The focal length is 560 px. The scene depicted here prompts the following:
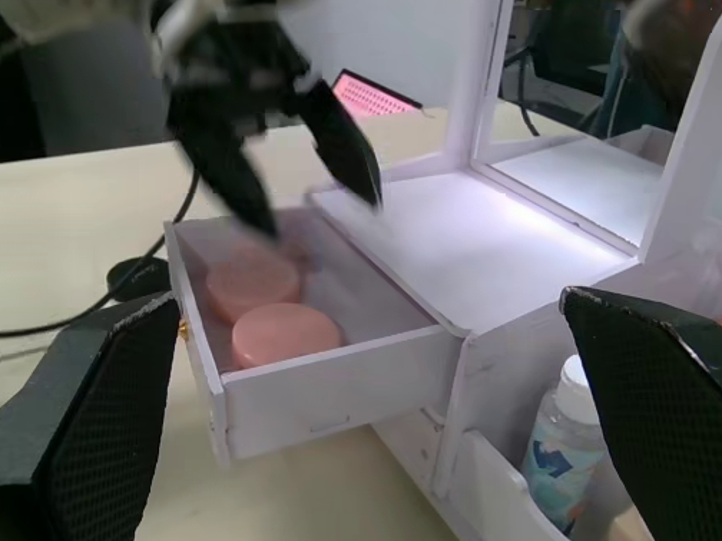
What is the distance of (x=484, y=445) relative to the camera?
0.252m

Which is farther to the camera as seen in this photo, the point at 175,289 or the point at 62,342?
the point at 175,289

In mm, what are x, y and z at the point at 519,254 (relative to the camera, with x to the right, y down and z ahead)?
(80, -8, 295)

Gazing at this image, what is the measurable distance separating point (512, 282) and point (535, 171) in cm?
13.0

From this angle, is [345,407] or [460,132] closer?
[345,407]

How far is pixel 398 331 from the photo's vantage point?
27.6 centimetres

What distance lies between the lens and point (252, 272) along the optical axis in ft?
1.032

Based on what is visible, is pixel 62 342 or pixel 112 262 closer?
pixel 62 342

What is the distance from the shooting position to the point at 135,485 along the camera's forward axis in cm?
7.5

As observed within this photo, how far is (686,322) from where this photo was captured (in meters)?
0.080

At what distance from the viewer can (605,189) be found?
35.3 centimetres

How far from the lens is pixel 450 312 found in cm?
24.3

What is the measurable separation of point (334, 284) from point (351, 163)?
7.1 cm

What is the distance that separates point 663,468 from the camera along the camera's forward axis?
0.077m

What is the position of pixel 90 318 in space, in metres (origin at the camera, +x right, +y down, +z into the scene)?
(-0.039, 0.007, 0.078)

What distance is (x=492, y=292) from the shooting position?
0.260 metres

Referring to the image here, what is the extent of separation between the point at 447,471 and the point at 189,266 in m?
0.172

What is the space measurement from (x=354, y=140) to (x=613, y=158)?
8.48 inches

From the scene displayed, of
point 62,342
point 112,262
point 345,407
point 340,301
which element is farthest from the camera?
point 112,262

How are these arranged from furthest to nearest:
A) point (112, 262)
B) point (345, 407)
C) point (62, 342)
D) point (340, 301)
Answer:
1. point (112, 262)
2. point (340, 301)
3. point (345, 407)
4. point (62, 342)

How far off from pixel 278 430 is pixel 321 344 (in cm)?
5.2

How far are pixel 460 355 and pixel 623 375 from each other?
15.1 centimetres

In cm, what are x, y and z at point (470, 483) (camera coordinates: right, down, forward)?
(4.9, 9.6, 25.9)
